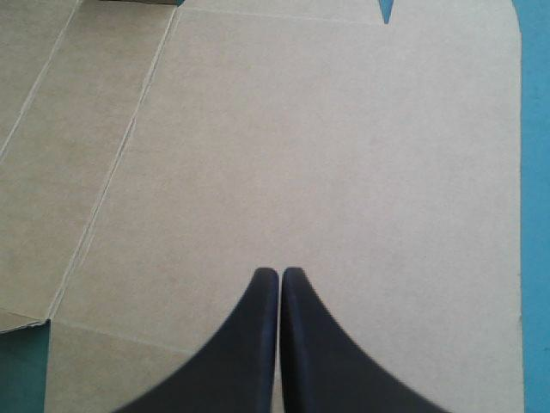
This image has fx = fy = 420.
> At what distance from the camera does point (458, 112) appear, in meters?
0.30 meters from the camera.
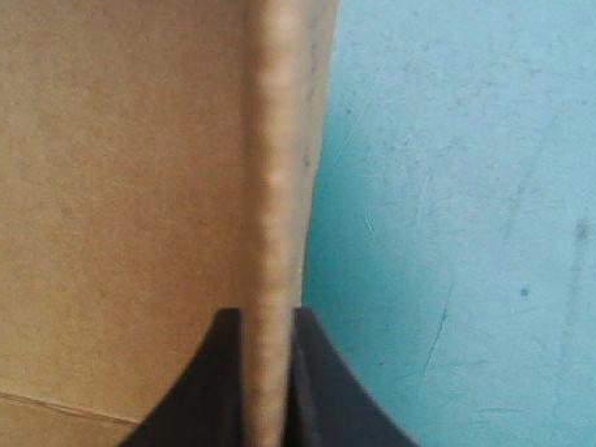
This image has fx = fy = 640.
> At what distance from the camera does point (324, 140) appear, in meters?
0.32 meters from the camera.
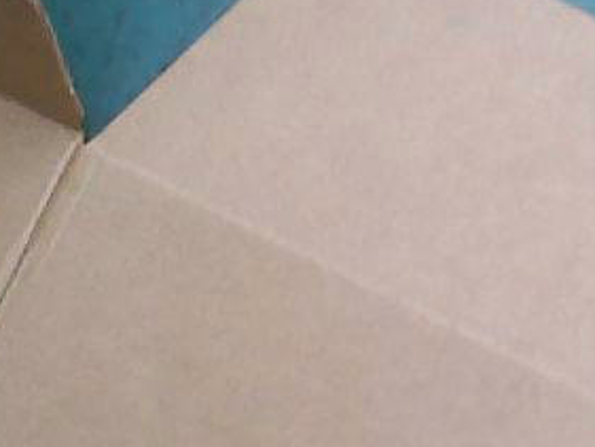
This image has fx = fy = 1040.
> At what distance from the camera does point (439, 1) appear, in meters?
0.30 meters from the camera.
